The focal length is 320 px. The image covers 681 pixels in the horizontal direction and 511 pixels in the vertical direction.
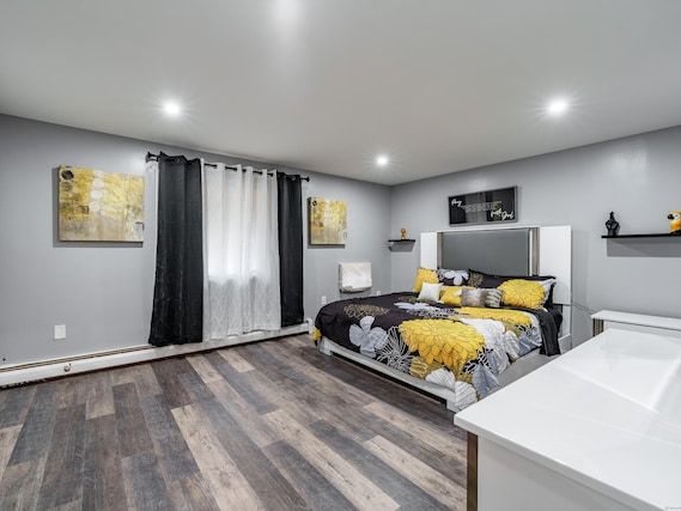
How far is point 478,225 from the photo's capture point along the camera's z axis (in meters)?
4.61

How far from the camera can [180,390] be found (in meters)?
2.69

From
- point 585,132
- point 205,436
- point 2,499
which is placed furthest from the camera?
point 585,132

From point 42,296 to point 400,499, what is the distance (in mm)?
3375

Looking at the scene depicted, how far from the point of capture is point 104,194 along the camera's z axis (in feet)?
10.0

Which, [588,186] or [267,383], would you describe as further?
[588,186]

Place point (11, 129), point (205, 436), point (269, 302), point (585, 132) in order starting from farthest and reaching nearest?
point (269, 302)
point (585, 132)
point (11, 129)
point (205, 436)

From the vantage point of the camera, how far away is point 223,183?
149 inches

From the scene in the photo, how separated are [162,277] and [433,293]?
10.3 feet

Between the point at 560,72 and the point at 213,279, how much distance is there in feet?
12.0

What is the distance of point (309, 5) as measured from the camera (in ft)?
5.11

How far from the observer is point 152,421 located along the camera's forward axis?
220 cm

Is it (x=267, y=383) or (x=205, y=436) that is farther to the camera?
(x=267, y=383)

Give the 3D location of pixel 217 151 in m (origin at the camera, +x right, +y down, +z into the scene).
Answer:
(-1.48, -1.25, 3.77)

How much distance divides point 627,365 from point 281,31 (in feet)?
7.08

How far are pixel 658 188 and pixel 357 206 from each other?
3458mm

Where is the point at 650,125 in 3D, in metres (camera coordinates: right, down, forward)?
(2.85, -1.21, 3.13)

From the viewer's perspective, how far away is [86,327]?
302 cm

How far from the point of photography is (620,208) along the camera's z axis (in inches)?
137

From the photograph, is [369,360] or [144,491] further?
[369,360]

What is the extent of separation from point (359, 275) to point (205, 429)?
335cm

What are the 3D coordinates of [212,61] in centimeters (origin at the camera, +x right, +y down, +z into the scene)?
(-82, -123, 200)

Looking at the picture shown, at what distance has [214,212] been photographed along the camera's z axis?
3754 millimetres
